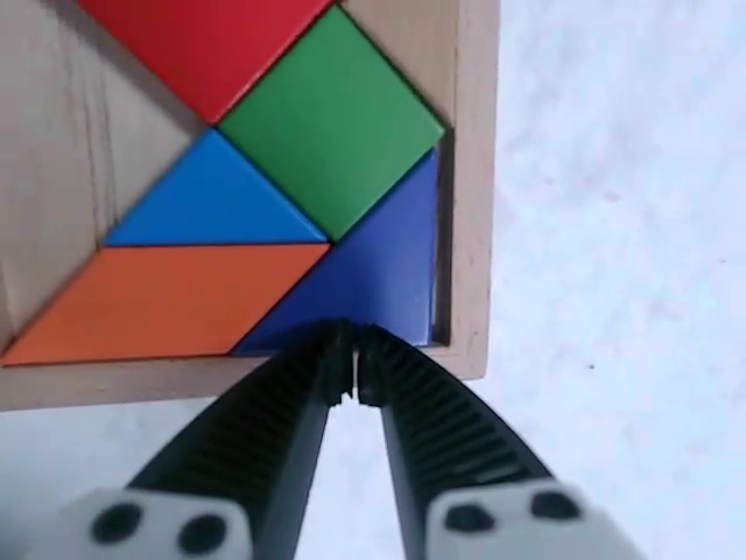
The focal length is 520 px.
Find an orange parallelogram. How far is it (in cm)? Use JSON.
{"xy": [163, 298], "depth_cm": 11.5}
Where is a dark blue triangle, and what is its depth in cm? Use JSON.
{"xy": [386, 273], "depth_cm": 12.2}
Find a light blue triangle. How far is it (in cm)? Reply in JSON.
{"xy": [209, 200], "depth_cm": 11.1}
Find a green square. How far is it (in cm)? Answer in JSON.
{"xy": [333, 127], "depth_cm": 11.0}
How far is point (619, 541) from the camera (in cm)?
7.1
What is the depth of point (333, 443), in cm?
13.2
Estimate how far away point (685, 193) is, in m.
0.133
